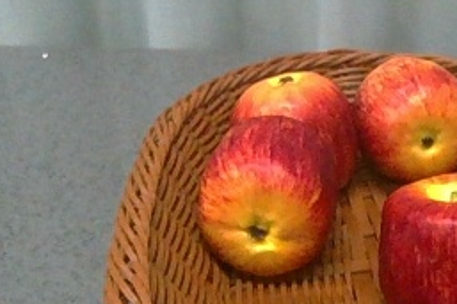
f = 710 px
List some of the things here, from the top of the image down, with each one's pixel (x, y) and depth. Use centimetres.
red apple: [313, 98], 37.5 cm
red apple: [267, 201], 31.1 cm

